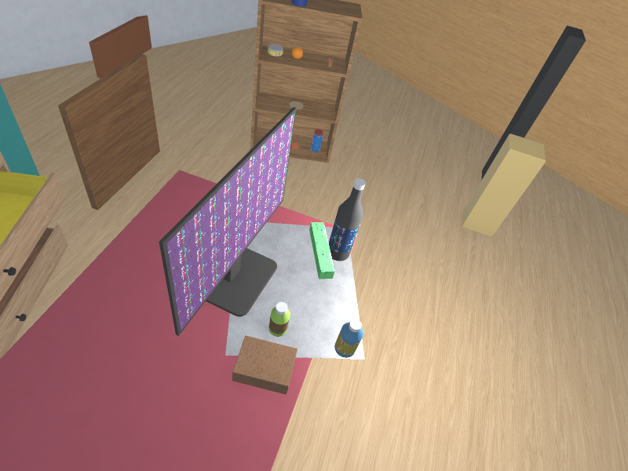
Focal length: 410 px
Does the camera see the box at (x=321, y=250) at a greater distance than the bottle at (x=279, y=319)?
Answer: Yes.
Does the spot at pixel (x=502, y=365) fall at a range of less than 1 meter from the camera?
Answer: No.
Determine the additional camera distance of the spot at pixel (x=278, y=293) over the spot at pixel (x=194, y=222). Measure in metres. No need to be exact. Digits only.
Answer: 0.4
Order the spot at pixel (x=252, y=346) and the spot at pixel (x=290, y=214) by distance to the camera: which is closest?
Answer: spot at pixel (x=252, y=346)
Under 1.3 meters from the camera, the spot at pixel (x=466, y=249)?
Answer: No.
